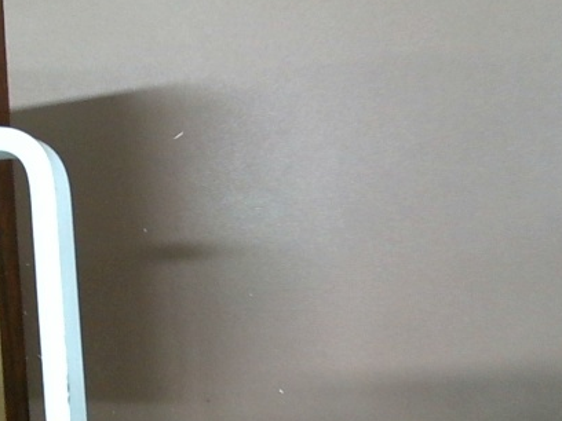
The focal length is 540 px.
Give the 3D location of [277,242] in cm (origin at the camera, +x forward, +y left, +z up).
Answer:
(29.2, 0.2, -1.8)

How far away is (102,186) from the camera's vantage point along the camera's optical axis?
30.5 centimetres

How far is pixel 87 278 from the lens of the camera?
0.301 metres

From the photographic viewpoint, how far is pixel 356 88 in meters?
0.295

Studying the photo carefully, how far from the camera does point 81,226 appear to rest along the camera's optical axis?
11.98 inches

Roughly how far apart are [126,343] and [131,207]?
0.256ft

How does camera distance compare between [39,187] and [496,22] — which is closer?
[39,187]

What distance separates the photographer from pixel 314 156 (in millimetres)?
294

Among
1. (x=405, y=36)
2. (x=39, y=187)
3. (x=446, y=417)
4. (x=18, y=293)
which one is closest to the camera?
(x=39, y=187)

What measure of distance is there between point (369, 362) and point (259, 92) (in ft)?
0.520

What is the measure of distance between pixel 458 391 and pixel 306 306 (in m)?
0.089

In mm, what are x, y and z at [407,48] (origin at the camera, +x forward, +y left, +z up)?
(295, -67, 86)

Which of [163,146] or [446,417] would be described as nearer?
[446,417]

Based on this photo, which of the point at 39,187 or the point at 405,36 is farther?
the point at 405,36

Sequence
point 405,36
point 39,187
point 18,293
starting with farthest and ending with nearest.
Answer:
point 405,36
point 18,293
point 39,187

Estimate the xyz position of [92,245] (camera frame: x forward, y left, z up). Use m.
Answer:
(0.303, 0.109, -0.020)

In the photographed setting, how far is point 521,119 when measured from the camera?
28.5cm

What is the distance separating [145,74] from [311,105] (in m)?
0.098

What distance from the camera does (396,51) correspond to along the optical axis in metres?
0.295

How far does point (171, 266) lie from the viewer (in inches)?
11.69

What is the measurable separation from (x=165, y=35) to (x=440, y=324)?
22.1 centimetres

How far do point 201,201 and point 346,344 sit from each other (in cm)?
11.1

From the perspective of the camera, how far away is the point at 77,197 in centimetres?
30.6
